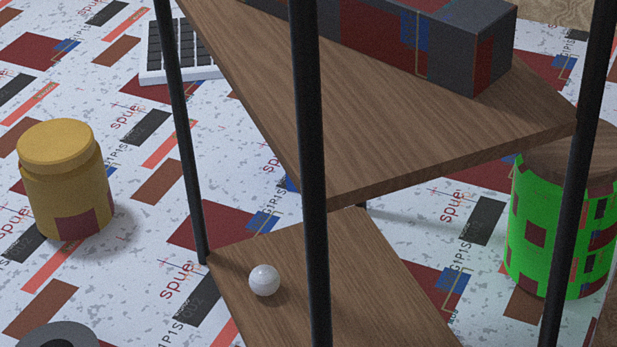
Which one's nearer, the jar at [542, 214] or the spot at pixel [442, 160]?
the spot at pixel [442, 160]
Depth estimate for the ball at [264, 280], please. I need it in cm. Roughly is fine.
77 cm
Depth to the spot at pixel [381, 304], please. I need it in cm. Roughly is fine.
77 cm
